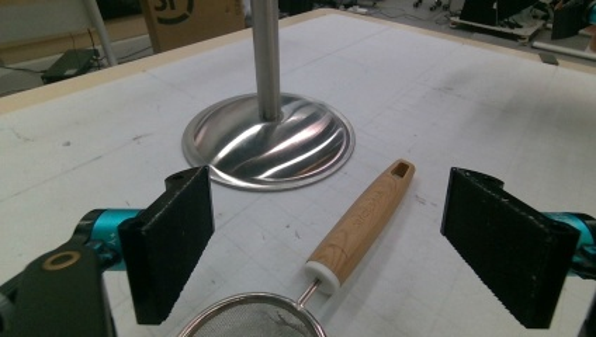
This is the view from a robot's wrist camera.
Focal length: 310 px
Would you say the handle at <345, 246> is wider than 0.011 metres? Return a boolean.
true
What depth would a depth sensor at the camera report for the handle at <345, 246> (m)? Digits only.
0.160
